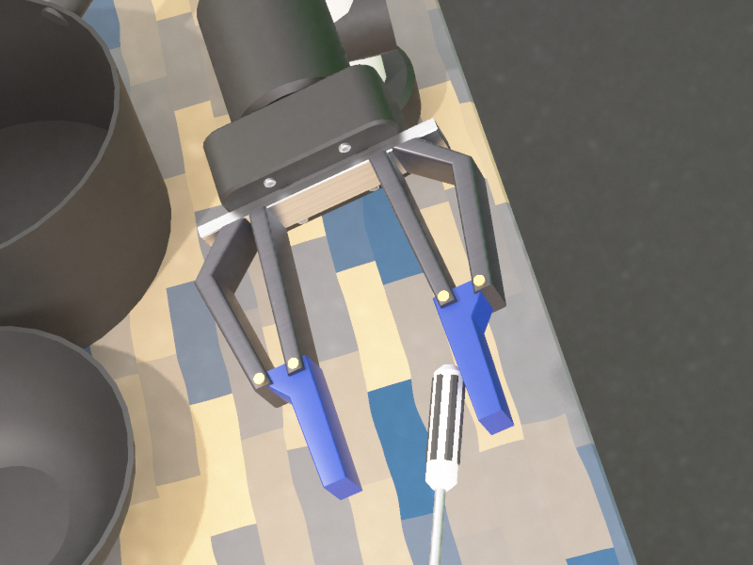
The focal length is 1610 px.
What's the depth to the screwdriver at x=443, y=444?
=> ~60.7 cm.
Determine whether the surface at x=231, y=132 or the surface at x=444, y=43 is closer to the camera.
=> The surface at x=231, y=132.
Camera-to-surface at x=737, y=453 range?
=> ~154.3 cm.
